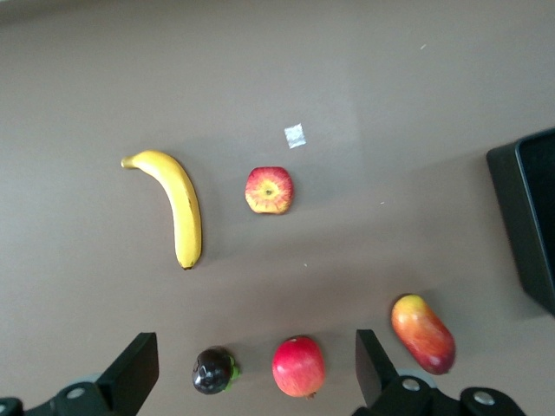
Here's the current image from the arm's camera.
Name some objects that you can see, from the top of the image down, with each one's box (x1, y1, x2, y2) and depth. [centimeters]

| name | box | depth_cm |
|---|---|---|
| white tape piece | [284, 124, 306, 149] | 49.0 |
| black plastic bin | [486, 128, 555, 315] | 39.0 |
| yellow banana | [121, 150, 202, 270] | 47.9 |
| red apple | [245, 166, 294, 214] | 44.2 |
| red apple | [391, 294, 455, 374] | 45.6 |
| red apple | [272, 336, 325, 398] | 46.4 |

